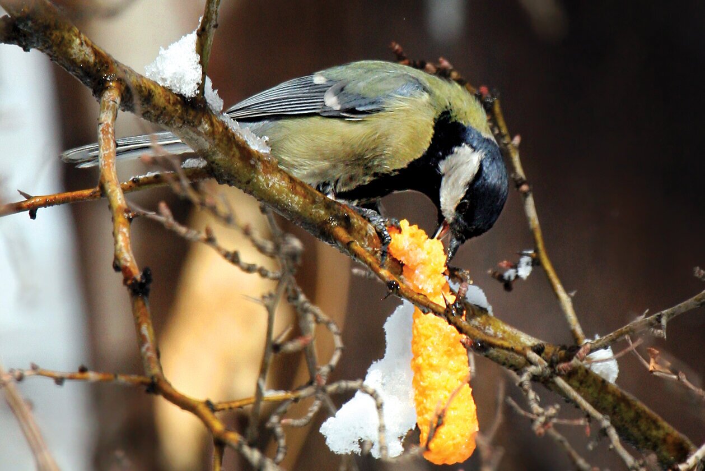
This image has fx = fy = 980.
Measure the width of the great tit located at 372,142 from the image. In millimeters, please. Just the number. 47
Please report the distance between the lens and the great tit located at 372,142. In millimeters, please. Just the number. 313
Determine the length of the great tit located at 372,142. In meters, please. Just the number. 0.143
